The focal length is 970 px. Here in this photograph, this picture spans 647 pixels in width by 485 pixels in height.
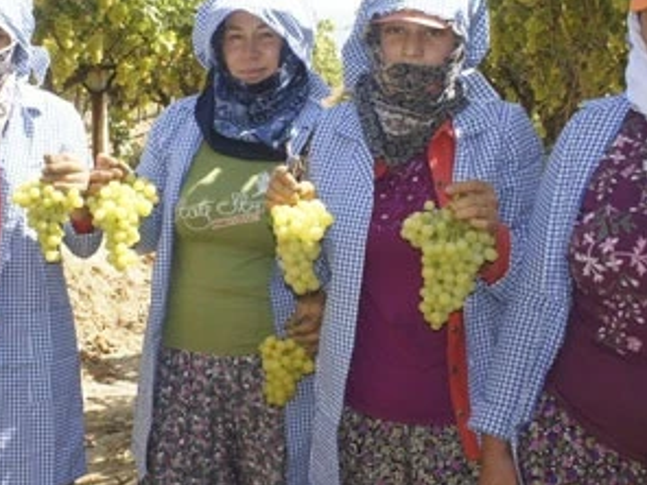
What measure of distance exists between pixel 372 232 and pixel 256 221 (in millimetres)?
385

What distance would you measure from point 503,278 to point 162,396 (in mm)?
1066

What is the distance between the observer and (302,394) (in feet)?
9.10

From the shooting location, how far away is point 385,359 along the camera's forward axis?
250 cm

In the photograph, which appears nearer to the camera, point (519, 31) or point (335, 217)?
point (335, 217)

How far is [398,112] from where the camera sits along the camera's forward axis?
2.50 m

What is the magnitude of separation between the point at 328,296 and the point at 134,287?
6.87 meters

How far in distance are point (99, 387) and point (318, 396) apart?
14.5 ft

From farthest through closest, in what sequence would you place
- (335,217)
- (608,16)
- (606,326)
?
(608,16) → (335,217) → (606,326)

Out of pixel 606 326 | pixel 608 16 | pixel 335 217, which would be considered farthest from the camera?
pixel 608 16

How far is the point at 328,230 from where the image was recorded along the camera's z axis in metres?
2.51

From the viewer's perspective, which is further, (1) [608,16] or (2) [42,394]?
(1) [608,16]

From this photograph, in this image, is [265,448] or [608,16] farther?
[608,16]

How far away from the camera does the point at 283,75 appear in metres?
2.81

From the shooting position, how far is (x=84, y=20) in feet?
30.9

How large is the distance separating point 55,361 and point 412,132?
1206mm

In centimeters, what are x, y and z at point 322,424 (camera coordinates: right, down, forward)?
(0, 49, 260)

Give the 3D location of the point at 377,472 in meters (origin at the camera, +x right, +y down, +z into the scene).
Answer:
(0.14, 0.60, 2.53)

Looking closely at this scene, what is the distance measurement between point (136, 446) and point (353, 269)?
0.95 m

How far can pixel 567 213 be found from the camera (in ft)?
7.15

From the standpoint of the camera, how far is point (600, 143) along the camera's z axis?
85.5 inches

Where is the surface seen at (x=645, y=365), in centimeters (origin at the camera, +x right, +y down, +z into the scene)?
(66, 25, 207)

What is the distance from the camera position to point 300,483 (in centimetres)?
278
